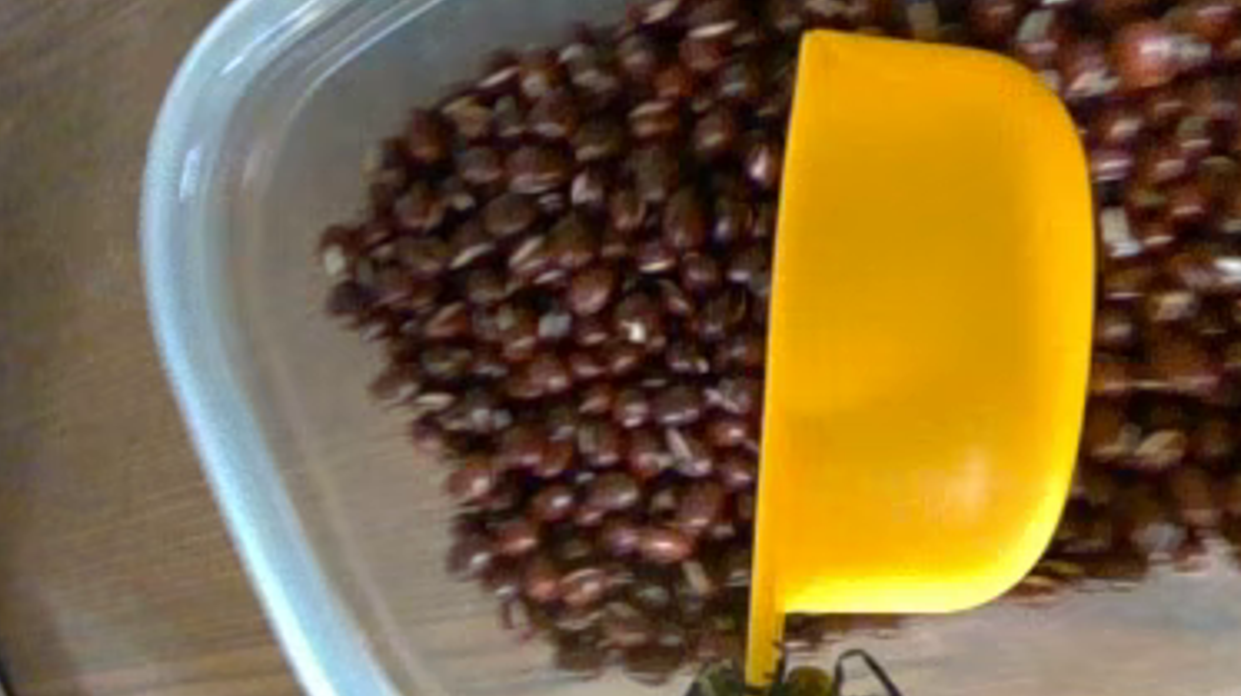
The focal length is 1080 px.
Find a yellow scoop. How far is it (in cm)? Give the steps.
Position in the image: (936, 224)
Endpoints: (909, 612), (950, 47)
Span in pixels = sqrt((950 - 909)**2 + (612 - 47)**2) = 566 px
True span ~ 5.4 cm
Depth = focal length * true span / span in pixels = 1080 * 5.4 / 566 = 10.3 cm
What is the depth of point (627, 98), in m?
0.14
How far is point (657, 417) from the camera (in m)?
0.15
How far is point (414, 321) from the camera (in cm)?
15.4
